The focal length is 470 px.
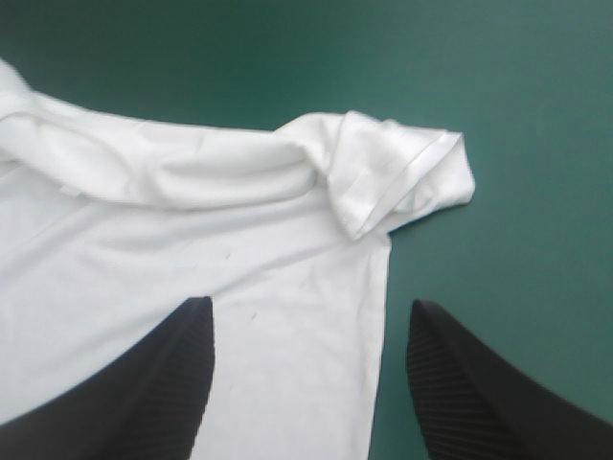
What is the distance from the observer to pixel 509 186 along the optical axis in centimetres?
32.7

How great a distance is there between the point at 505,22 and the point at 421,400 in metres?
0.334

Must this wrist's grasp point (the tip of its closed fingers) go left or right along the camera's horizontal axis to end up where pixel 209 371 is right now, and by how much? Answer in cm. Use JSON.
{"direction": "left", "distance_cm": 2.5}

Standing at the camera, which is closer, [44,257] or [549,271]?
[549,271]

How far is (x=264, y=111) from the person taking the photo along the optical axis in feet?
1.234

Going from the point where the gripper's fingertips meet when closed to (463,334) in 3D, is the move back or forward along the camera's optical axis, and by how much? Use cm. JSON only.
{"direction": "back", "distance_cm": 2.3}

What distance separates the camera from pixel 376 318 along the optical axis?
0.320m

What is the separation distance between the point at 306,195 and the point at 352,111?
73mm

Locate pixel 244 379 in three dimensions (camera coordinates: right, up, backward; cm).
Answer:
(-4.2, -11.8, -32.7)

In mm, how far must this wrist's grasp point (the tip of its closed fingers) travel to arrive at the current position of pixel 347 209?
217

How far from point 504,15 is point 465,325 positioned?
23.2 centimetres

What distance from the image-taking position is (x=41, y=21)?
0.439m

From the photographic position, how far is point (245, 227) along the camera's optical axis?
1.174 feet

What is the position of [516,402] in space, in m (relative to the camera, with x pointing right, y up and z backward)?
(0.033, -0.030, -0.075)

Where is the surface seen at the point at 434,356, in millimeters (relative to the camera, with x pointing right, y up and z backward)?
(27, -31, -100)

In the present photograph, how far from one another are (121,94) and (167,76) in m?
0.042

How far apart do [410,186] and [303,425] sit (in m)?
0.175

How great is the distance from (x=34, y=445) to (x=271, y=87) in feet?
1.130

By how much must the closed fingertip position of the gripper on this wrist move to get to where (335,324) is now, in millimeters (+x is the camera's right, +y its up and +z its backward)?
(19, -47, -201)

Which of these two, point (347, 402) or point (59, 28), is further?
point (59, 28)

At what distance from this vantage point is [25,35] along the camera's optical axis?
17.27 inches

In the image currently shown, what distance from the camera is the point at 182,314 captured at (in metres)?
0.106

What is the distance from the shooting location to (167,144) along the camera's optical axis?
0.378 meters

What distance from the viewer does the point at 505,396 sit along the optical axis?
0.253 feet

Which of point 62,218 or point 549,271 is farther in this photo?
point 62,218
